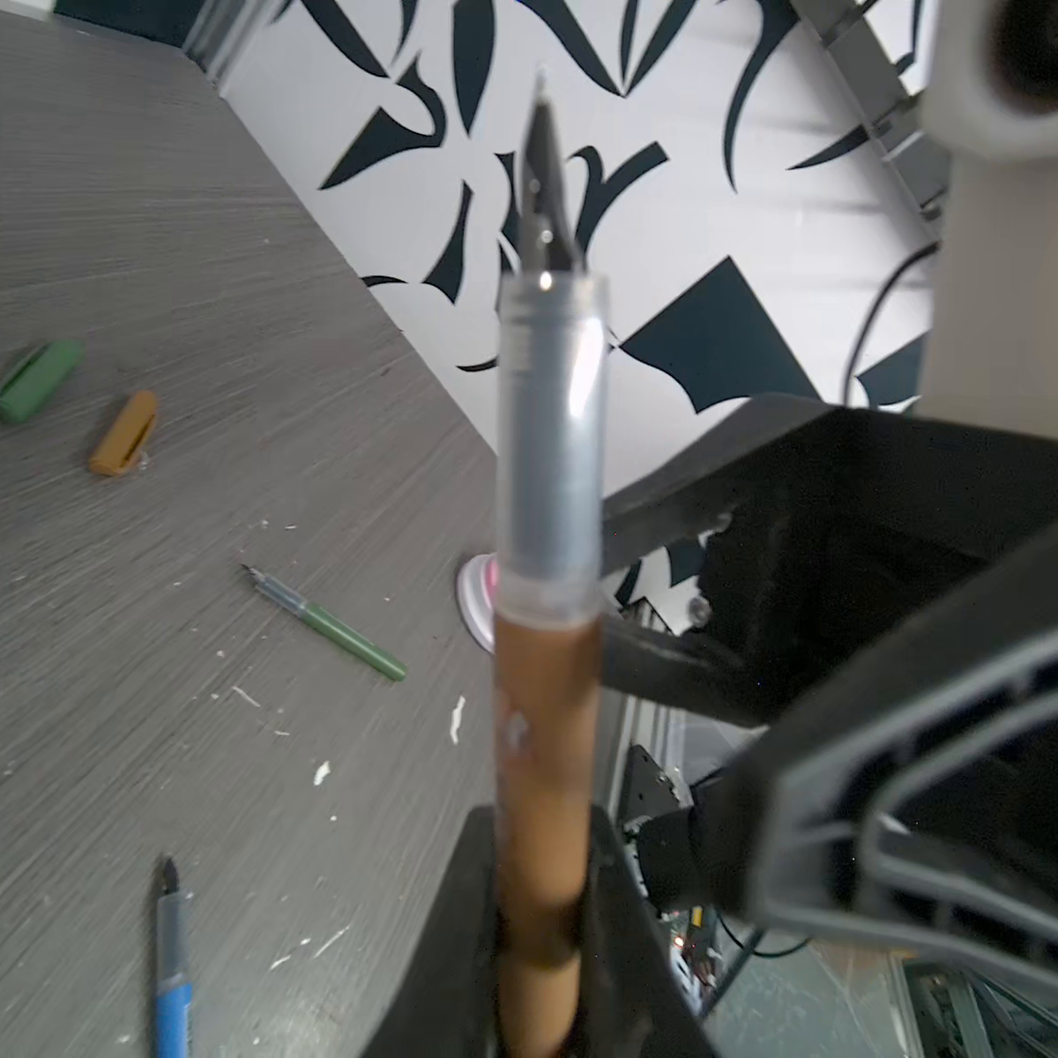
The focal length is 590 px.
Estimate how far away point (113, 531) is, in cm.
30.1
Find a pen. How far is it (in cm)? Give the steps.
Location: (295, 604)
Edge pixels: (249, 573), (404, 675)
Span in the image = sqrt((404 - 249)**2 + (675 - 573)**2) = 186 px
True span ~ 11.4 cm
Depth = focal length * true span / span in the image = 590 * 11.4 / 186 = 36.2 cm
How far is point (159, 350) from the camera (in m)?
0.375
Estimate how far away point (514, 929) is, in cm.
6.7
